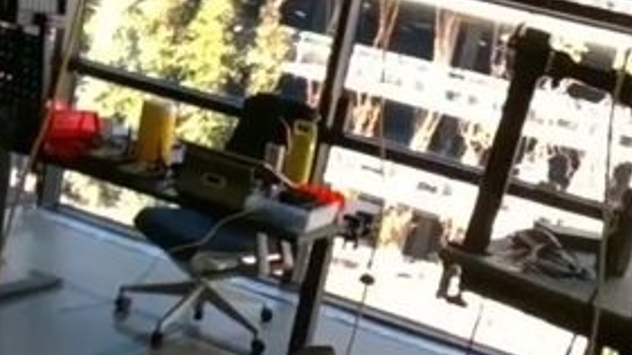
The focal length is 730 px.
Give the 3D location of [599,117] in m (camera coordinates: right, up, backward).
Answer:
(1.215, 0.259, -3.017)

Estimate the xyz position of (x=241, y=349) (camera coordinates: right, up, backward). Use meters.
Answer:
(-0.317, -0.758, -3.208)

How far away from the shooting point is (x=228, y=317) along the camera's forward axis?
3.440 m

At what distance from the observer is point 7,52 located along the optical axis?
8.219ft

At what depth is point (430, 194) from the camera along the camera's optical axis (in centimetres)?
347.6

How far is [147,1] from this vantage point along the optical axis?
4.049m

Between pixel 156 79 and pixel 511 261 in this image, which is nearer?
pixel 511 261

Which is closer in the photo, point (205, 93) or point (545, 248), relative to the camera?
point (545, 248)

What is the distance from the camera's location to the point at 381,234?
11.724ft

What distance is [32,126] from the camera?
8.207 ft

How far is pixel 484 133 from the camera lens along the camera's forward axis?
11.070 feet

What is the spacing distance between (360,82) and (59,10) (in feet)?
4.999

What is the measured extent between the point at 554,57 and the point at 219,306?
7.697ft

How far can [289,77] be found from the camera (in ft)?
12.288

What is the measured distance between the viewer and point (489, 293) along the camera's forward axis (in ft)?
3.983

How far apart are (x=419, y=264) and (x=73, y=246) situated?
188.5 centimetres

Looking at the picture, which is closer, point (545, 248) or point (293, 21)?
point (545, 248)

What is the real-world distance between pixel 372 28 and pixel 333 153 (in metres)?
0.632

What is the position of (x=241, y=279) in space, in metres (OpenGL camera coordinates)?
(-0.359, -0.519, -3.702)

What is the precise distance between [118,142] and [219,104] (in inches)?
49.79

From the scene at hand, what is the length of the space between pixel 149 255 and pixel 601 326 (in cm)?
334.8
